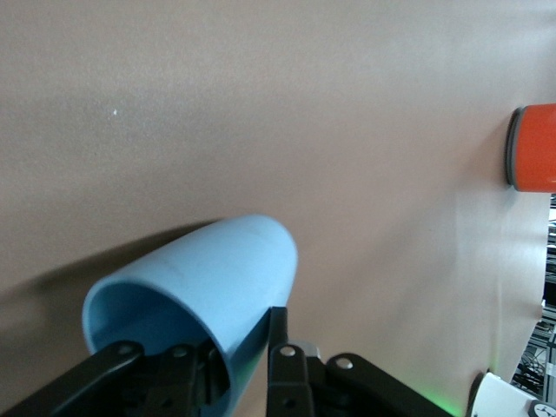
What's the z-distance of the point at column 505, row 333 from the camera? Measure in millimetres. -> 799 mm
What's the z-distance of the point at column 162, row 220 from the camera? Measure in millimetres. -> 191 mm
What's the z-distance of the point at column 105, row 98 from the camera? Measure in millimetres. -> 165 mm
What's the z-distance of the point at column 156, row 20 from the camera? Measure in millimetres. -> 176 mm
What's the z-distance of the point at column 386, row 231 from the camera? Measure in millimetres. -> 361 mm
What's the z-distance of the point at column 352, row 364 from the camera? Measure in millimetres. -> 109 mm
